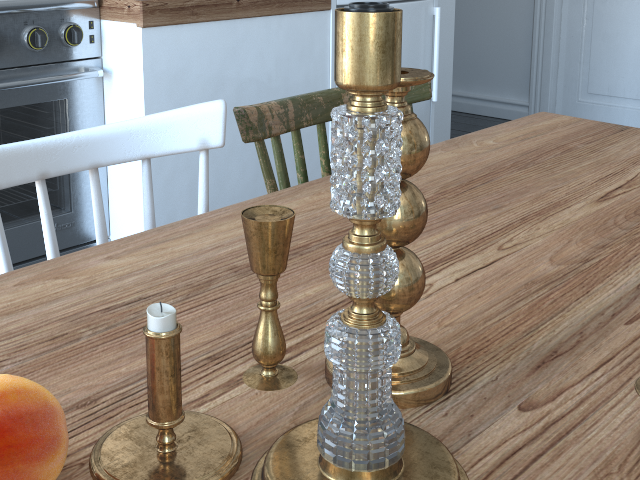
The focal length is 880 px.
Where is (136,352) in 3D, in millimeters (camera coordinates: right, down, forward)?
(-154, 93, 755)

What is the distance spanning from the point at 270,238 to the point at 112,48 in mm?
1906

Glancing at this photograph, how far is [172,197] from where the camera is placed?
254 cm

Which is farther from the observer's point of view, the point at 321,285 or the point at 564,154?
the point at 564,154

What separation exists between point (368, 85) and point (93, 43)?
210 centimetres

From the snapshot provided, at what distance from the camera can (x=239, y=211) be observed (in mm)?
1101

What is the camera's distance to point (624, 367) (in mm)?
745

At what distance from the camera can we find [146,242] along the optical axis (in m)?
0.99

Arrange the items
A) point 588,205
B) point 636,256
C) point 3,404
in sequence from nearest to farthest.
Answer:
1. point 3,404
2. point 636,256
3. point 588,205

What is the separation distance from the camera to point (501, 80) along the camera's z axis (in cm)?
505

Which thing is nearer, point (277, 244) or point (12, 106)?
point (277, 244)

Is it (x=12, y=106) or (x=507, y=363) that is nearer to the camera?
(x=507, y=363)

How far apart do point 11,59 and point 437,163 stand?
139 centimetres

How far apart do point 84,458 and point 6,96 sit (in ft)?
6.08

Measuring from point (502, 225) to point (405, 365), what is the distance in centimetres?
42

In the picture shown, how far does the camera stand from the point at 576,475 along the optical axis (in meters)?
0.61

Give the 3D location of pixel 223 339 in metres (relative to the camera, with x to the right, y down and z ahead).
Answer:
(-0.08, 0.09, 0.78)

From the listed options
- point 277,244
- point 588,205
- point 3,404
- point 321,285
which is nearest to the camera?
point 3,404

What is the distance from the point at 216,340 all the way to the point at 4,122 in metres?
1.72

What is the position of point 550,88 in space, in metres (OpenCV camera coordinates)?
(1.28, -0.84, 4.84)

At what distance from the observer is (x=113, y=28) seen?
7.83ft

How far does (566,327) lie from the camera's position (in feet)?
2.67

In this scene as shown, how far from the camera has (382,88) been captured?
48cm
